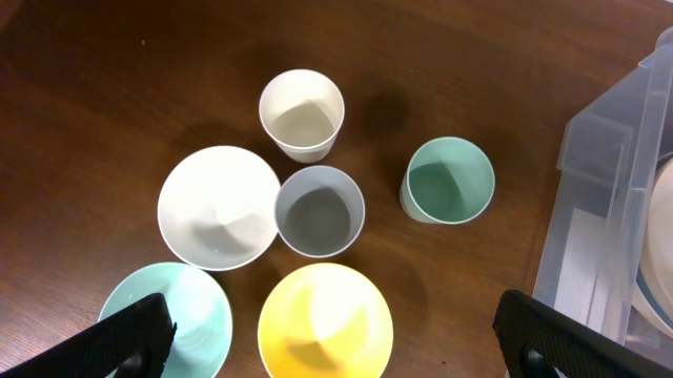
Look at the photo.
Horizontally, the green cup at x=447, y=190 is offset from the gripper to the right.
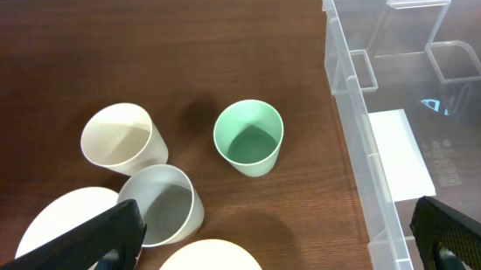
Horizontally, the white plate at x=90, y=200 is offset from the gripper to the left.
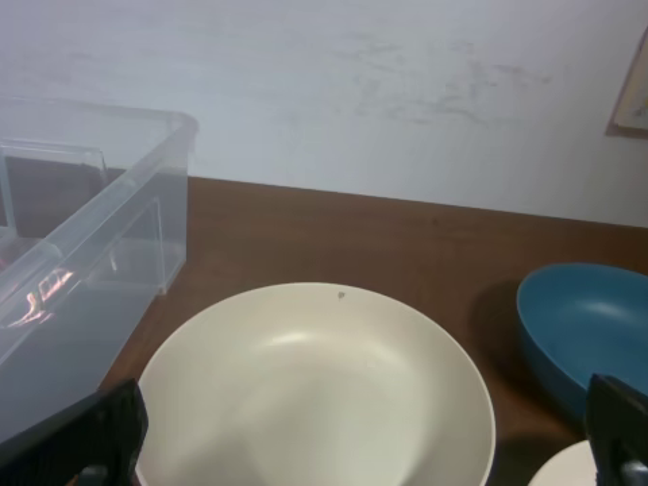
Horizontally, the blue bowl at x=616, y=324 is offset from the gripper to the right.
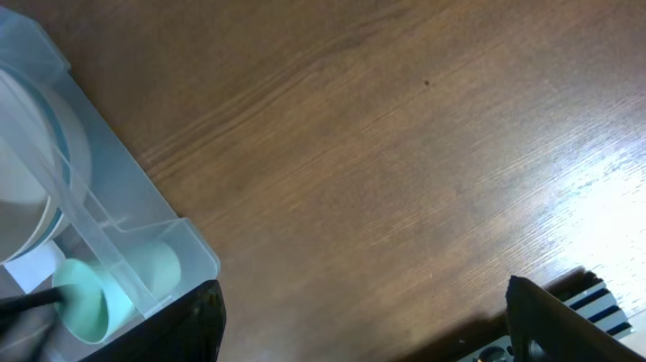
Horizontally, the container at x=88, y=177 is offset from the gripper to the left.
